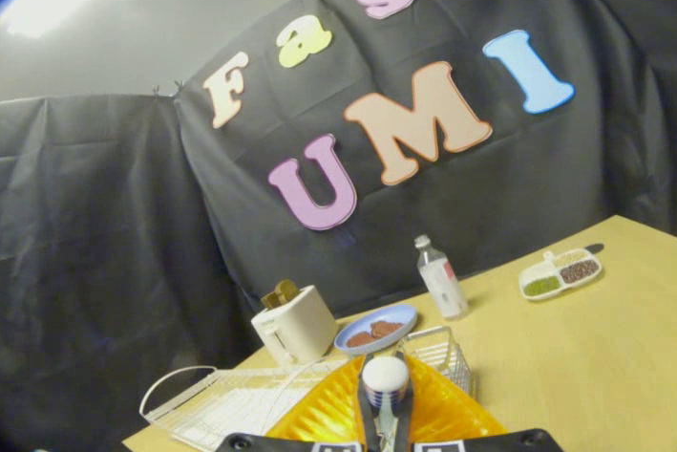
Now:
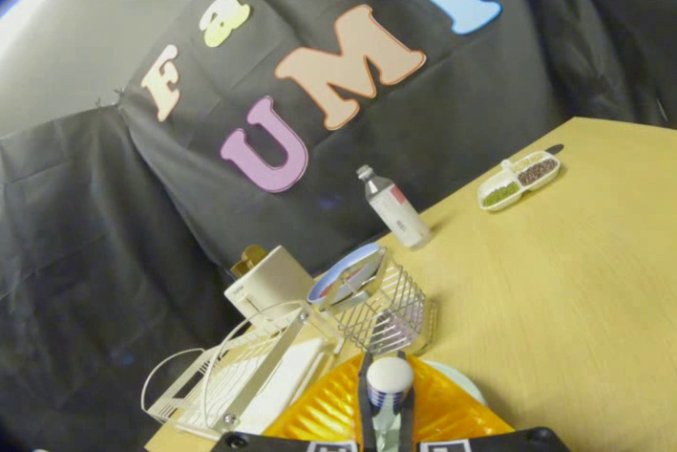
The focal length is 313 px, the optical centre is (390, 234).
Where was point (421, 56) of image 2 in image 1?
[488, 129]
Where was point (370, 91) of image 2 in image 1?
[432, 154]
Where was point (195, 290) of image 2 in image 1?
[209, 303]
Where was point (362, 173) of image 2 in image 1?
[420, 242]
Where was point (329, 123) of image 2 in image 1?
[386, 178]
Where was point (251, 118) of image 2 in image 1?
[309, 151]
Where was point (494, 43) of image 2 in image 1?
[559, 128]
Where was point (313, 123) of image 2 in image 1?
[369, 172]
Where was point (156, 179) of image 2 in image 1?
[195, 184]
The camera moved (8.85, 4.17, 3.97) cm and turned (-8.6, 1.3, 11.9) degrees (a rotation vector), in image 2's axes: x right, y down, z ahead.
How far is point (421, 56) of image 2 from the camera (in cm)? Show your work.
Match in image 1: (488, 129)
Lens distortion: too large to triangulate
Depth by eye ≈ 70.2 cm
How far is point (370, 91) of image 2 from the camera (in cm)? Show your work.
Match in image 1: (432, 154)
Lens distortion: too large to triangulate
Depth by eye ≈ 78.0 cm
